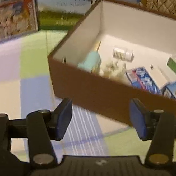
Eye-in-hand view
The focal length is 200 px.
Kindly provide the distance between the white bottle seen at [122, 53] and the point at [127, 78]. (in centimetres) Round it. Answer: ~8 centimetres
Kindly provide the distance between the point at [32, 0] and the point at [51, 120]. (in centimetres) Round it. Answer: ~44 centimetres
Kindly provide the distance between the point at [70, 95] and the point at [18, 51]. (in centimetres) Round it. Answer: ~22 centimetres
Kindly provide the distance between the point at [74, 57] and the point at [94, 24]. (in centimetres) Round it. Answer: ~11 centimetres
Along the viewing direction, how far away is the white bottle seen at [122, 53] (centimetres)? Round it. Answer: ~47 centimetres
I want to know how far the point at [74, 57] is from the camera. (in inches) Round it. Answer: ~17 inches
